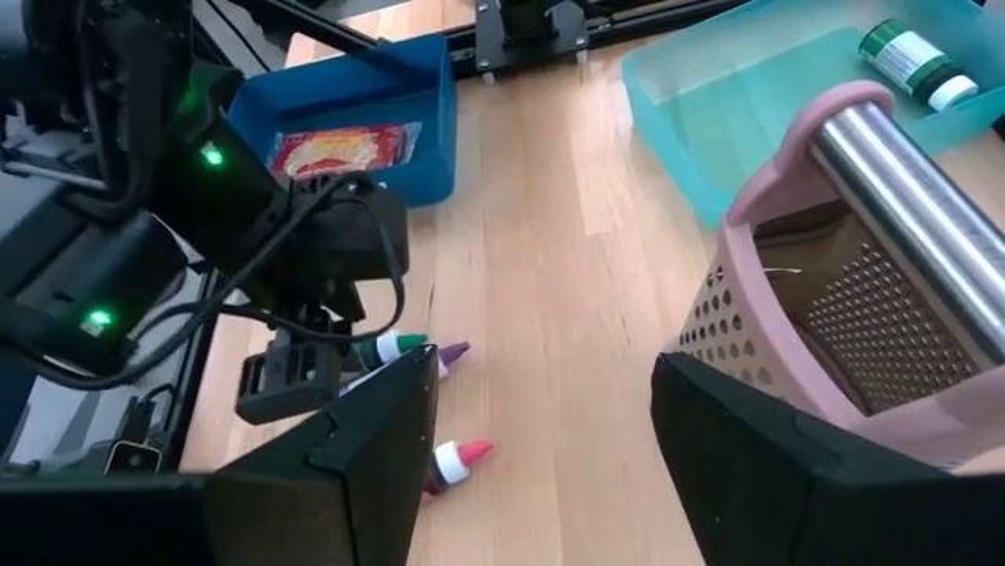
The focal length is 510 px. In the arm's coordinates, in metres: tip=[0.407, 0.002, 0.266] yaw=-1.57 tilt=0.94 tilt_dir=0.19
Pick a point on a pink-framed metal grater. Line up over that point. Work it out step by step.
Pink-framed metal grater: at (845, 315)
Spot straight below the gripper: (621, 519)
Gap right in the picture ≈ 0.147 m
Gap up in the picture ≈ 0.098 m
Picture right, in the arm's axes = (cos(yaw), sin(yaw)) = (cos(-1.57), sin(-1.57)) = (0.001, -1.000)
Picture up, in the arm's axes = (-sin(yaw), cos(yaw)) = (1.000, 0.001)
Move = gap right · picture right + gap up · picture up = 0.147 · (0.001, -1.000) + 0.098 · (1.000, 0.001) = (0.098, -0.147) m
New position = tip + move = (0.407, 0.002) + (0.098, -0.147) = (0.505, -0.145) m
Distance to move = √(0.098² + (-0.147)²) = 0.177 m
Lined up to begin with (within 0.02 m)? 0.177 ≥ 0.02, so no
